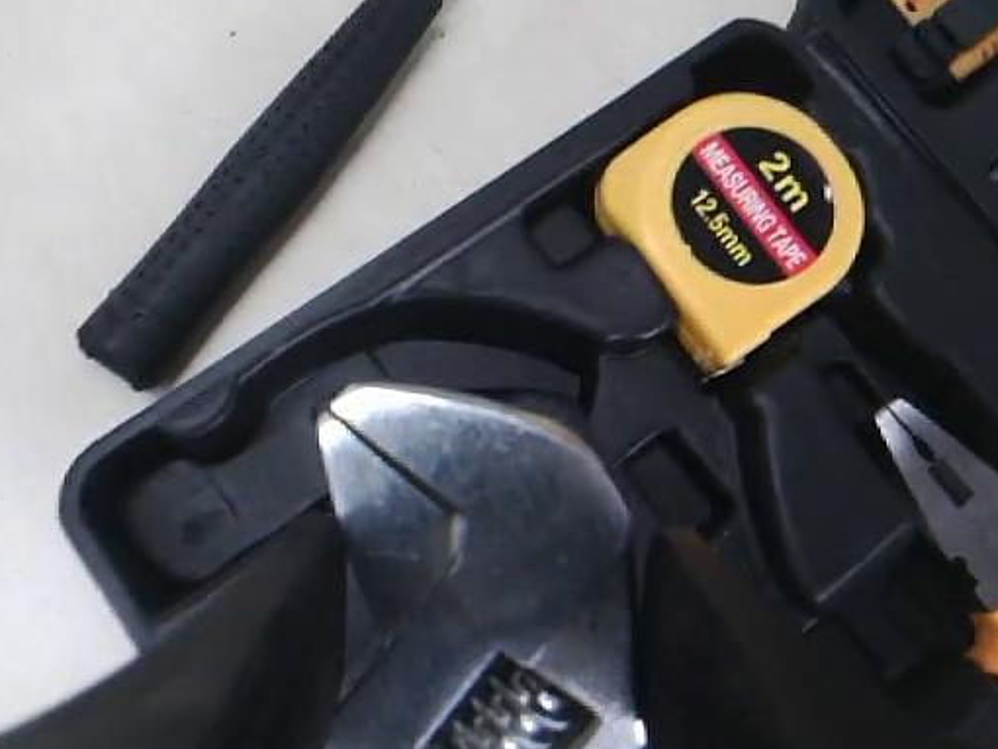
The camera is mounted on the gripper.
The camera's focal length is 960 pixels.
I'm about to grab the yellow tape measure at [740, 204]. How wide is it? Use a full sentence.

The span of the yellow tape measure at [740, 204] from edge to edge is 0.059 meters.

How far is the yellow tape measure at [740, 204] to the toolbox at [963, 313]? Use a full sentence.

A straight line from the yellow tape measure at [740, 204] to the toolbox at [963, 313] would be 0.062 meters long.

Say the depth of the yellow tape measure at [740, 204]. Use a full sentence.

Relative to the camera, the yellow tape measure at [740, 204] sits at a depth of 0.246 meters.

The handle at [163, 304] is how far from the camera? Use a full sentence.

Measured from the camera, the handle at [163, 304] is 0.238 meters away.

